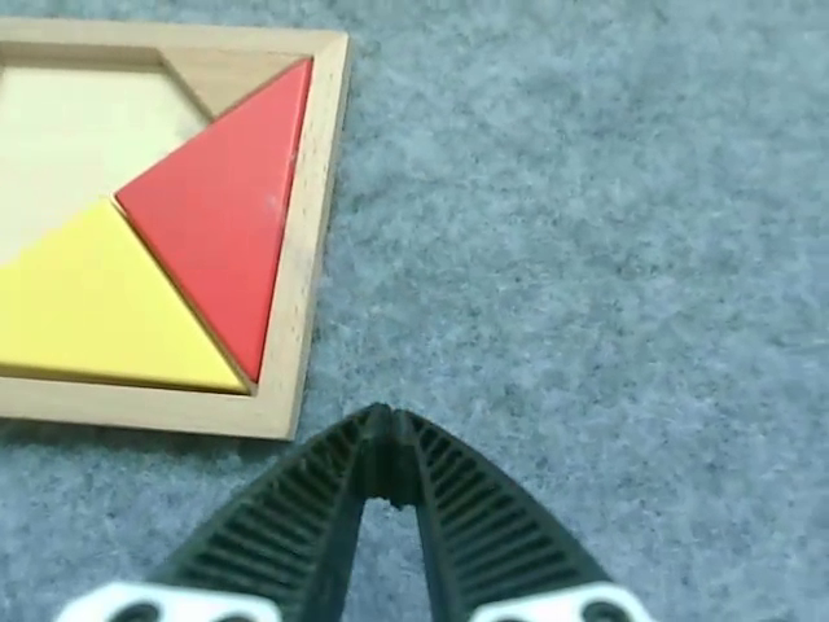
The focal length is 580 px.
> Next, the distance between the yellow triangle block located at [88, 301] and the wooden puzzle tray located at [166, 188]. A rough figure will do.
around 36 mm
